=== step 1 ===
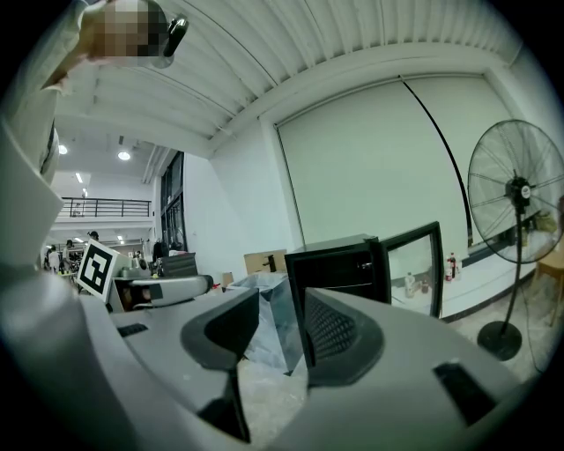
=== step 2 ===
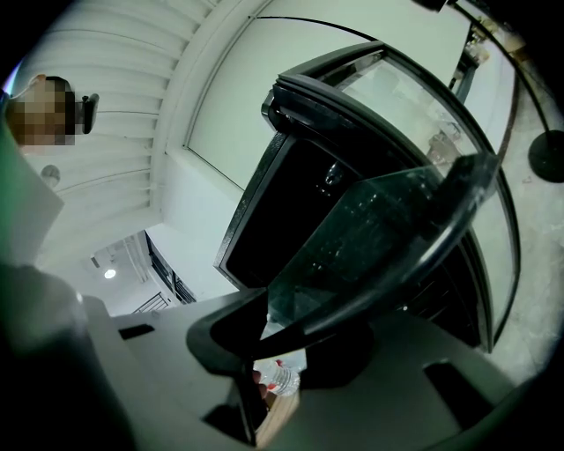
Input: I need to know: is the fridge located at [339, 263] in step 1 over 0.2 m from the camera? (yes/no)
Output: Yes.
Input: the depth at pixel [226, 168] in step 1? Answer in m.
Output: 1.73 m.
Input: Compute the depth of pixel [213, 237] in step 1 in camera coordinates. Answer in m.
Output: 1.87 m.
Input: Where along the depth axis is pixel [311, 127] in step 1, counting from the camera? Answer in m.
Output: 1.32 m.
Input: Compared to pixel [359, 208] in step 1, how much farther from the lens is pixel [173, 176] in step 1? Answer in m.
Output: 2.57 m.
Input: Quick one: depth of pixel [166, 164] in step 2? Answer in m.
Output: 1.27 m.
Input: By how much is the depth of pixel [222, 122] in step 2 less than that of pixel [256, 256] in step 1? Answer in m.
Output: 0.40 m.
